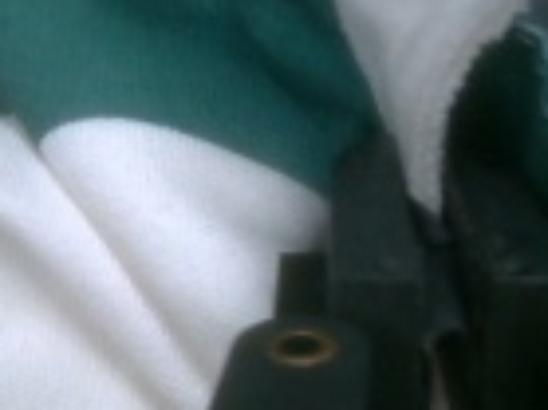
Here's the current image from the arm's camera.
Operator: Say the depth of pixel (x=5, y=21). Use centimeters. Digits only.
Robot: 11.1
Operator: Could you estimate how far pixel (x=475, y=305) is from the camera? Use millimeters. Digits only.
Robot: 78
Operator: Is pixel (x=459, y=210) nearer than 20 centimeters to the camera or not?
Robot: Yes
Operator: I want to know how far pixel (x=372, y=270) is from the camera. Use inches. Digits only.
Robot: 3.0
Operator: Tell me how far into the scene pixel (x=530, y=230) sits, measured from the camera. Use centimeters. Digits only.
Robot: 8.0
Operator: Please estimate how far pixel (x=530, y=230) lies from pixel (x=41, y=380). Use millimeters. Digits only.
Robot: 61
